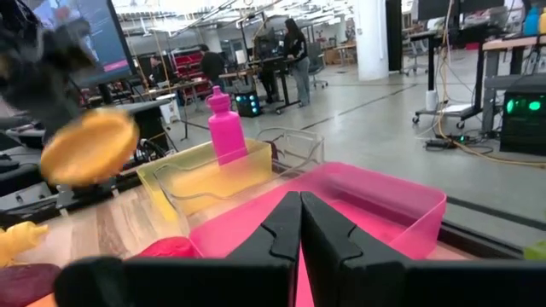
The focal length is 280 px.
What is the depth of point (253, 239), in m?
0.066
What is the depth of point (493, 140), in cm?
254.1
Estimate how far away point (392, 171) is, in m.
2.342
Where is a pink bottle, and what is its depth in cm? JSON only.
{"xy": [224, 120], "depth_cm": 60.3}
